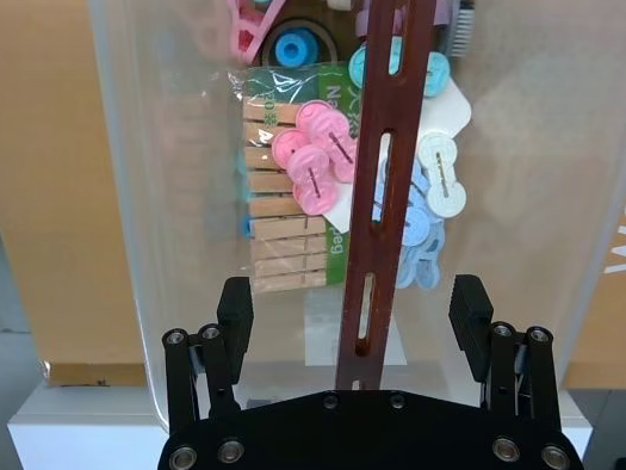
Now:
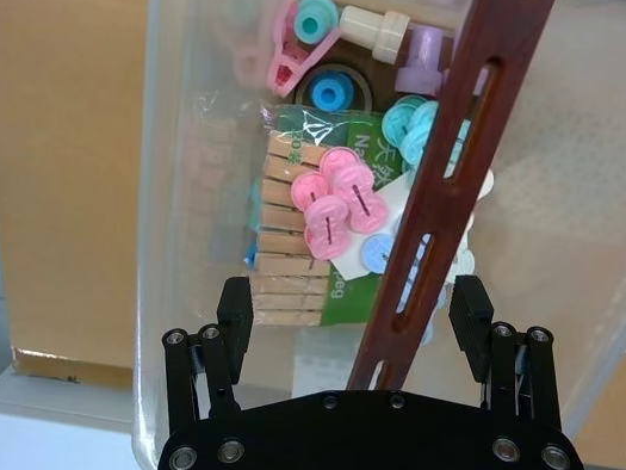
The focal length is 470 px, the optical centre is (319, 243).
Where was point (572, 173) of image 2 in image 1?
[550, 90]
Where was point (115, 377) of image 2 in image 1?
[140, 376]
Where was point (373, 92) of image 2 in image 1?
[336, 42]
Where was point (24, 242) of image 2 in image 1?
[33, 254]
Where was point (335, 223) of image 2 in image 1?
[319, 174]
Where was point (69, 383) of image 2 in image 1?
[100, 387]
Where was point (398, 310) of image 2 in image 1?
[376, 220]
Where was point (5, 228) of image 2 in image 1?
[12, 243]
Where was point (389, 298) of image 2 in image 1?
[362, 206]
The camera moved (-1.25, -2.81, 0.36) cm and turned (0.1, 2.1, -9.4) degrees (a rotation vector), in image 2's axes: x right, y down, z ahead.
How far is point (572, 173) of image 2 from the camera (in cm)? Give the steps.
Same point in image 1: (550, 90)
Lens distortion: small
Corrected for the turn = (550, 90) rotated by (-0.1, -2.1, 9.4) degrees = (550, 131)
Parallax in y = 131 − 173 = -42 px
Pixels from centre = 131 − 243 = -112 px
Depth = (focal length × move down − pixels from centre × move ahead) ÷ parallax = (470 × (-2.81) − (-112) × 0.36) ÷ (-42) = (-1320.7 − (-40.32)) ÷ (-42) = -1280.38 ÷ (-42) = 30.5 cm
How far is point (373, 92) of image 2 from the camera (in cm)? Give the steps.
Same point in image 1: (336, 42)
Lens distortion: small
Corrected for the turn = (336, 42) rotated by (-0.1, -2.1, 9.4) degrees = (351, 47)
Parallax in y = 47 − 92 = -45 px
Pixels from centre = 47 − 243 = -196 px
Depth = (focal length × move down − pixels from centre × move ahead) ÷ parallax = (470 × (-2.81) − (-196) × 0.36) ÷ (-45) = (-1320.7 − (-70.56)) ÷ (-45) = -1250.14 ÷ (-45) = 27.8 cm
